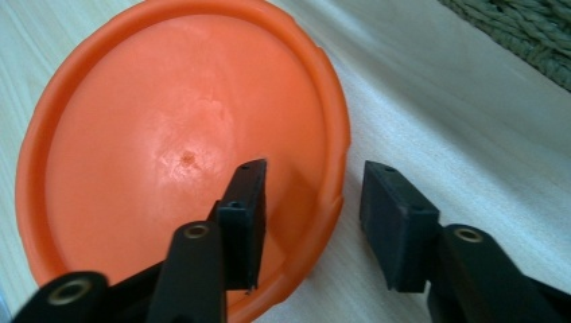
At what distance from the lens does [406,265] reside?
0.071 meters

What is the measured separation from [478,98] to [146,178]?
144 millimetres

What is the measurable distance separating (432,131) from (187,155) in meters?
0.103

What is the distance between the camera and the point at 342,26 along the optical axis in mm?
134

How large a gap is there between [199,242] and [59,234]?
0.110 meters

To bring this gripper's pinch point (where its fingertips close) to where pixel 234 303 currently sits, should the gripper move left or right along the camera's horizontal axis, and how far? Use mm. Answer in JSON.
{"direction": "left", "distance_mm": 26}

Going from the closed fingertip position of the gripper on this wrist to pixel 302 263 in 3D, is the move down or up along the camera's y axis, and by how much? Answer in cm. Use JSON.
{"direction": "down", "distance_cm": 2.8}

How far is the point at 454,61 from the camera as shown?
11.8 centimetres

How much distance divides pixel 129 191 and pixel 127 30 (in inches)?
3.04

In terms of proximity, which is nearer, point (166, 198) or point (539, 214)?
point (539, 214)

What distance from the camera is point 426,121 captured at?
0.381 feet

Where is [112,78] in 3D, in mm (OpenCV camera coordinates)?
(-85, -41, 143)

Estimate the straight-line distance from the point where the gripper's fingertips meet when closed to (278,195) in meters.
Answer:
0.014

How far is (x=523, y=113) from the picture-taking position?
0.354 feet

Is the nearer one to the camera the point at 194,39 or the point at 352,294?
the point at 352,294

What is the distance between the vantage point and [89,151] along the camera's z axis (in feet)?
0.462

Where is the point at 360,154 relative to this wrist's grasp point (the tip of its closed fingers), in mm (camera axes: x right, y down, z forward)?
(22, -10, 8)

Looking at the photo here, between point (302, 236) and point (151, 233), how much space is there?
7.0 centimetres

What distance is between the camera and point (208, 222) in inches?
2.71

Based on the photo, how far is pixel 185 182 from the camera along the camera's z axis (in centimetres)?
12.9

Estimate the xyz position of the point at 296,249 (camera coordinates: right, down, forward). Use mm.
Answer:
(4, 30, 99)

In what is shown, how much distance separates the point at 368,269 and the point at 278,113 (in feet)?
0.232

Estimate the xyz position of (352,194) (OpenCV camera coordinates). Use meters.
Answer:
(0.027, 0.013, 0.118)

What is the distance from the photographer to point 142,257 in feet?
0.405
